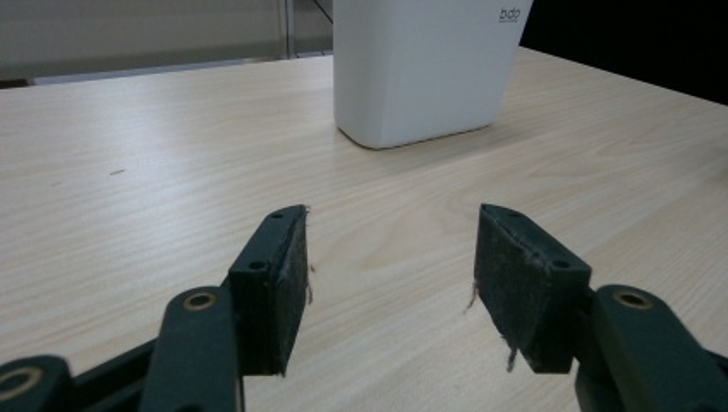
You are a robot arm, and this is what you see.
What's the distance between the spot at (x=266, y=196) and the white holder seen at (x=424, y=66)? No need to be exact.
0.14 m.
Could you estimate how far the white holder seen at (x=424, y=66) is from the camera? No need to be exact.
0.26 m.
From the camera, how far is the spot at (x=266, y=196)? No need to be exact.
0.23 m.
